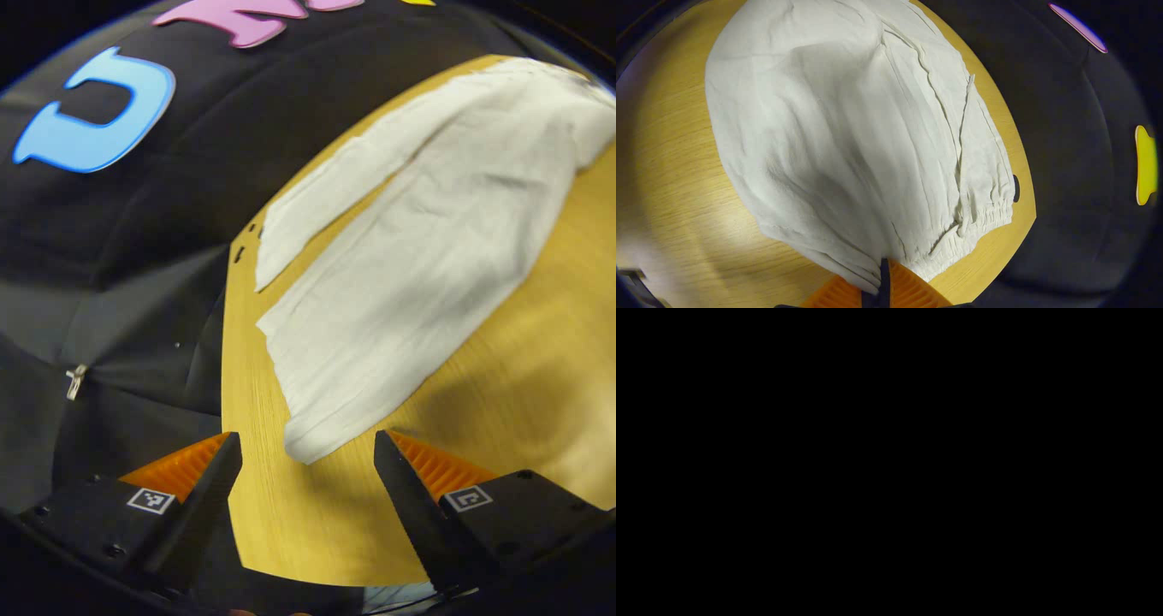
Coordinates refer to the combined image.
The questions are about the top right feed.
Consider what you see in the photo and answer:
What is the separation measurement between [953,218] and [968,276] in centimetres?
10.9

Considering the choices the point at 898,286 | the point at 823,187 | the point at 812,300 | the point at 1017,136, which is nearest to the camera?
the point at 812,300

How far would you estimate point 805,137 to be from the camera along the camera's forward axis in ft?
0.42

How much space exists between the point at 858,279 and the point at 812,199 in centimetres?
6.8

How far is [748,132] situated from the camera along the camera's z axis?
107 millimetres

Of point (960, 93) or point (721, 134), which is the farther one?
point (960, 93)

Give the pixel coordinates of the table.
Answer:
(668, 196)

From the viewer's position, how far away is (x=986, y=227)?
0.21 m

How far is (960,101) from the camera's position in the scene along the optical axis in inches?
10.56

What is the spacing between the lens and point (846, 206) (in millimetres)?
128

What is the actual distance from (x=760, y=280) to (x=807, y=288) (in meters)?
0.04

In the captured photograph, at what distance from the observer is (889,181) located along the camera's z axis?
155 millimetres

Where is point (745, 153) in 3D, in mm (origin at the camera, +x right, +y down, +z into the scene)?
(-96, -4, 102)

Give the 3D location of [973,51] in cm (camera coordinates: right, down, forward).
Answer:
(23.1, -32.0, 41.1)

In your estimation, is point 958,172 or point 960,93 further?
point 960,93

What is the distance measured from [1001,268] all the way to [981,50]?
55.1cm

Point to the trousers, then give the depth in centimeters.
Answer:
(847, 129), 14.9 centimeters

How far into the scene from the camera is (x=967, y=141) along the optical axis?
9.44 inches

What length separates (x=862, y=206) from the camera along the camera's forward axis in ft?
0.44
